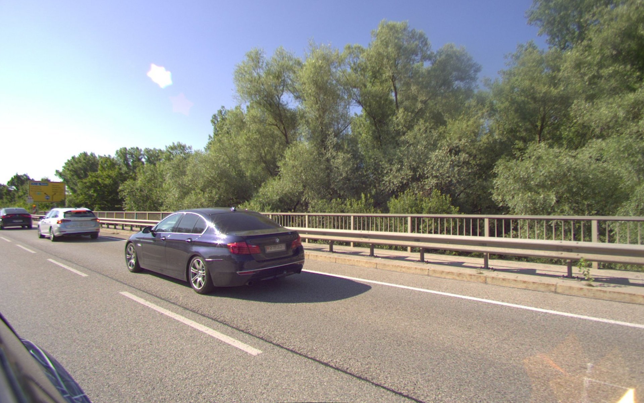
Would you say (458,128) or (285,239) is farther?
(458,128)

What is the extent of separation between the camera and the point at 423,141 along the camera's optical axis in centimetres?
2195

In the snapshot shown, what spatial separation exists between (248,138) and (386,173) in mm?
10503

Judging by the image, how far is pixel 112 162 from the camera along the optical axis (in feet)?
157

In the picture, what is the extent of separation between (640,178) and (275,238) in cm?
1339

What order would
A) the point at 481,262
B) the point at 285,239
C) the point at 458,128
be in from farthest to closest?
the point at 458,128 > the point at 481,262 > the point at 285,239

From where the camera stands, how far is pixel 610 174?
1394cm

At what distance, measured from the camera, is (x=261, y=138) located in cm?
2625

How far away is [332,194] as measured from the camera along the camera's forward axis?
78.4 feet

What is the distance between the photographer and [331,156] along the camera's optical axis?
20606 millimetres

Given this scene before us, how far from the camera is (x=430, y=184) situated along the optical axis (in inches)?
837

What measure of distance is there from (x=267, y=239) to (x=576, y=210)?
13340mm

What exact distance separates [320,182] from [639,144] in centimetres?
1441

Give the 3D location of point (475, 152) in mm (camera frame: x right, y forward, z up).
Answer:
(10470, 22124, 3074)

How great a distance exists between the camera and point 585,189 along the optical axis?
12.6m

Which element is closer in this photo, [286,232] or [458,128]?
[286,232]

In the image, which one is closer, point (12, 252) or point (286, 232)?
point (286, 232)

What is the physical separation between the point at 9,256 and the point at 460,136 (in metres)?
21.7

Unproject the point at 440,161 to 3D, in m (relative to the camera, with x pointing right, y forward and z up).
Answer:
(6.47, 17.54, 2.00)

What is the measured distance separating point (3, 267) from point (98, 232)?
6710 millimetres

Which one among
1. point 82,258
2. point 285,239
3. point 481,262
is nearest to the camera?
point 285,239

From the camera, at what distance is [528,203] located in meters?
13.0

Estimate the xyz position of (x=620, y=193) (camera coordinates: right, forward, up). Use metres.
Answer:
(12.11, 13.36, 0.27)
